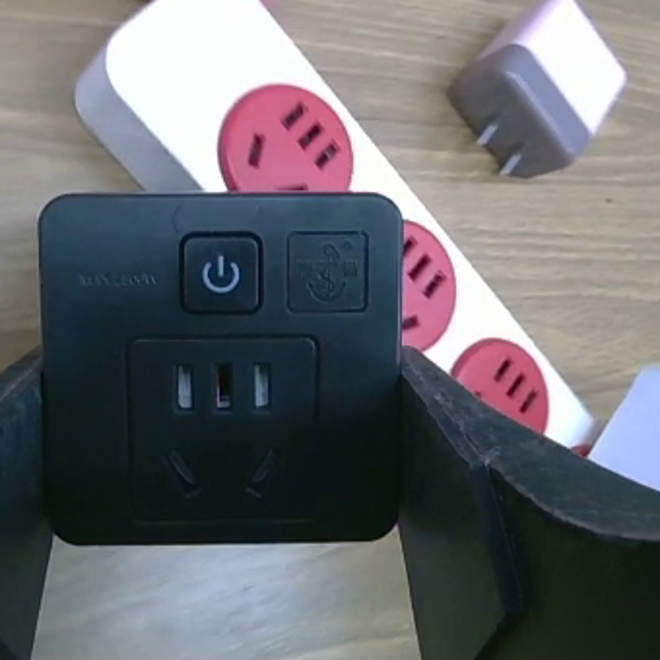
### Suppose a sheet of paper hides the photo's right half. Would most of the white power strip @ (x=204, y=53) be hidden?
no

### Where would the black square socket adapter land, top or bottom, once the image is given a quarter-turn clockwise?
top

